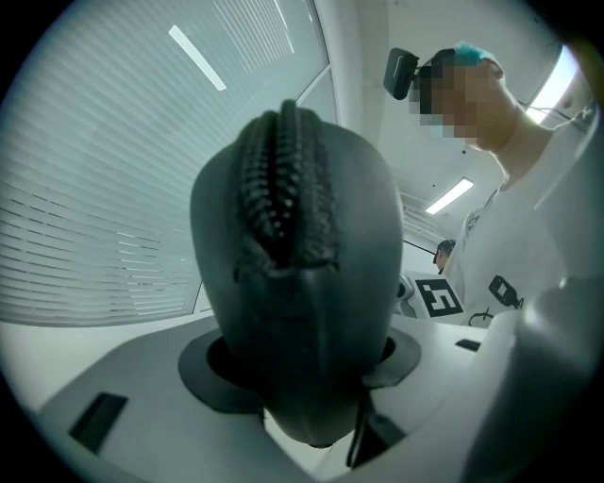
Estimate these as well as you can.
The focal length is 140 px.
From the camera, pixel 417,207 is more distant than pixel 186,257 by 251 cm.
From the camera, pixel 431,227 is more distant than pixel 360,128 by 89 cm.
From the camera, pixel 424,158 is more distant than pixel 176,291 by 145 cm.
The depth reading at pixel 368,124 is 183 cm.
